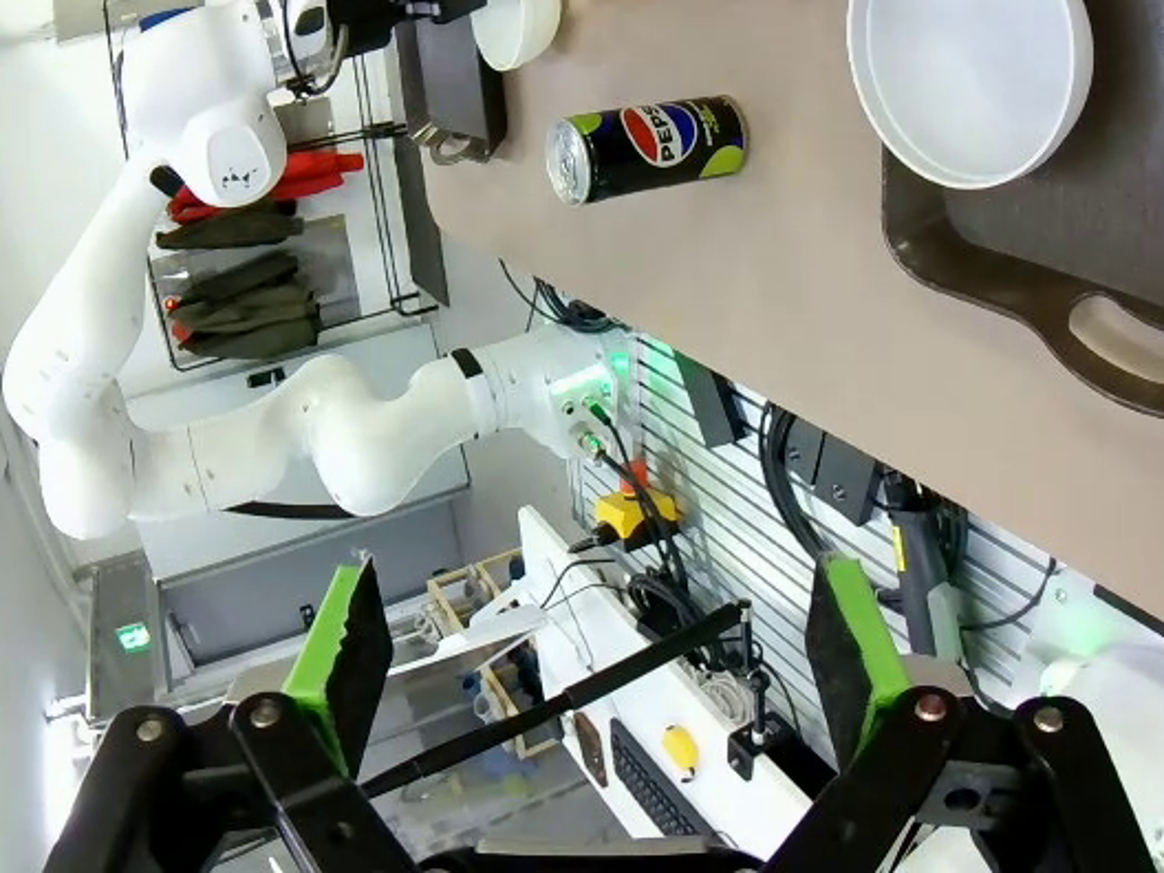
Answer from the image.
[request] For the log: distance between the lying-looking can located at [647, 146] and the tray located at [1151, 212], in centimetres?
[reply] Roughly 27.5 cm
[request] 2.1 cm of clearance, enough for the lying-looking can?
[reply] No
[request] I'd like the distance from the camera to the tray located at [1151, 212]. Answer in centimetres.
[reply] Roughly 25.8 cm
[request] I need the length of the lying-looking can. Answer in centimetres.
[reply] Roughly 12.6 cm
[request] Give me the depth of the lying-looking can. Answer in centimetres.
[reply] Roughly 44.7 cm
